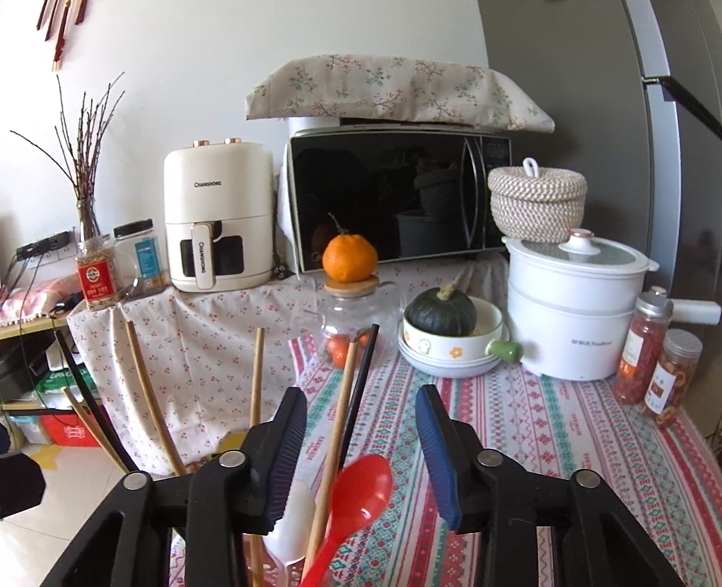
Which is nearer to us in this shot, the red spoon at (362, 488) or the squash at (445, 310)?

The red spoon is closer to the camera.

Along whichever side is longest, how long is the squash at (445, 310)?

104 mm or so.

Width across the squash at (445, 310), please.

Roughly 70 mm.

